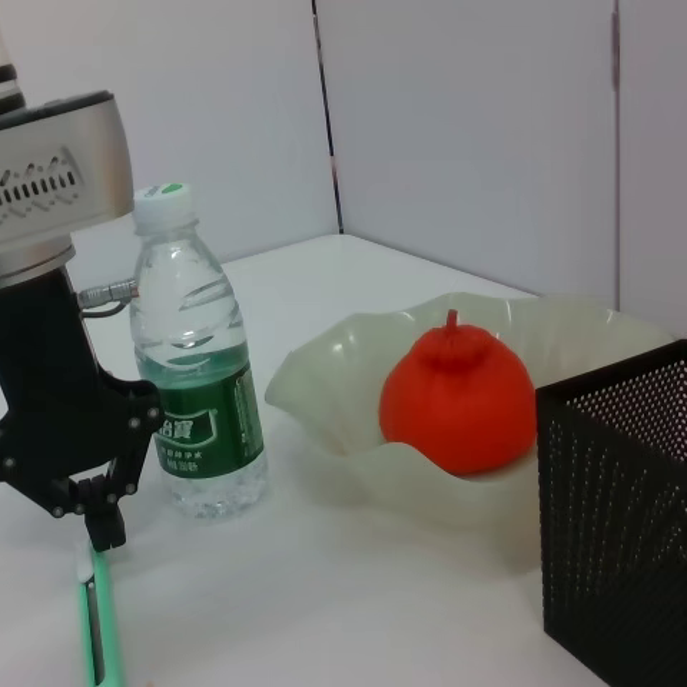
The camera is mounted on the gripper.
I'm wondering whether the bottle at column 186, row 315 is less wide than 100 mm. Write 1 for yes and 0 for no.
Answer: 1
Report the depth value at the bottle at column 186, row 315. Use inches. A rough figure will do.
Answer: 17 in
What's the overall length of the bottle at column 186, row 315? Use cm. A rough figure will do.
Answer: 18 cm
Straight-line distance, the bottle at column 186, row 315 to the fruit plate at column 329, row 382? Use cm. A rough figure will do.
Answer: 13 cm
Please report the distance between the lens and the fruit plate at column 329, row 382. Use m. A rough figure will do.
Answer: 0.53 m
